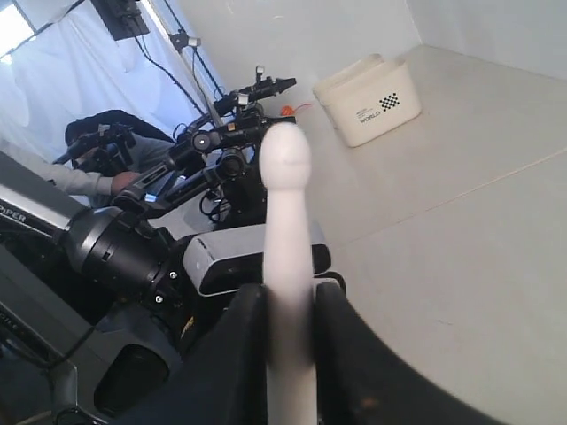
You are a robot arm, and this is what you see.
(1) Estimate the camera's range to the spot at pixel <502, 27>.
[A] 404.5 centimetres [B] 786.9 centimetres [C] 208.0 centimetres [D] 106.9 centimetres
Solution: D
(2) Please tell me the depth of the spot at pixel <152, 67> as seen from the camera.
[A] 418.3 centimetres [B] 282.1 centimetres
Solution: B
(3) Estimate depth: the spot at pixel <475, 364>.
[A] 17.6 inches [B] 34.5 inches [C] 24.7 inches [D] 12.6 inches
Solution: A
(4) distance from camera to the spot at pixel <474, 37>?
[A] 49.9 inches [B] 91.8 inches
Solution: A
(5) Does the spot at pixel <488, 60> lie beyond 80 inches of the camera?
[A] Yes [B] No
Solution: B
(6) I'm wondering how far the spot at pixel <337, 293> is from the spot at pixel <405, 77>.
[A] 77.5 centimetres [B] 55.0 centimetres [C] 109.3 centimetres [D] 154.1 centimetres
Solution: C
